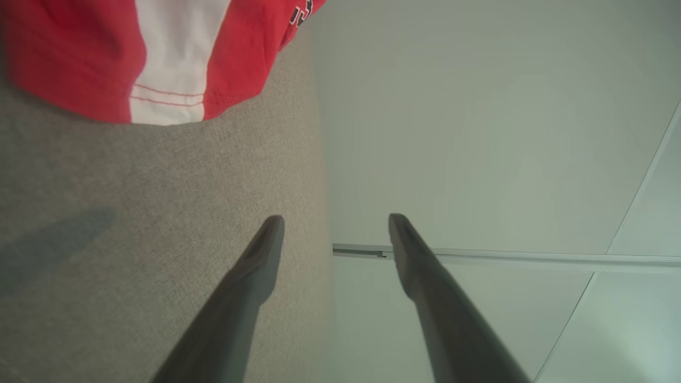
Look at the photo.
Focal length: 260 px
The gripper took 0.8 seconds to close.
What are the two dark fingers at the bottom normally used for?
Gripping and picking things up
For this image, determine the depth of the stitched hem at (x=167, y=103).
About 12.1 cm
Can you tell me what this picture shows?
A red and white piece of fabric lies on a grey textured surface beside pale smooth panels, with two dark gripper fingers reaching in from the bottom.
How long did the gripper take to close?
It took 0.8 seconds to close.
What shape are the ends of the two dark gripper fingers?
They narrow to rounded tips.
